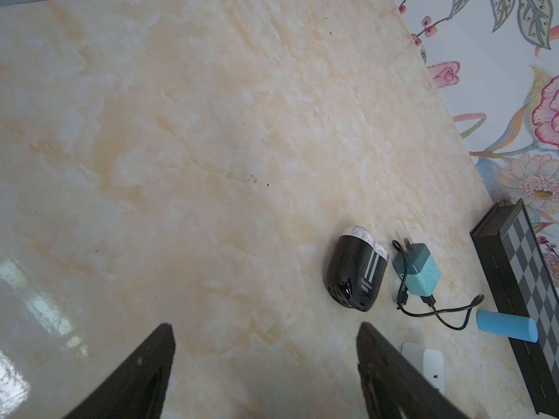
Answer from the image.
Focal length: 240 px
To spot the teal charger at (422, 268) near the end of an edge-to-edge sweep of the photo, should the sweep begin at the left or right edge?
a. left
b. right
Answer: a
If the gripper is at the image centre, which way, right or left, must it move in the image to reach the teal charger?
a. right
b. left
Answer: a
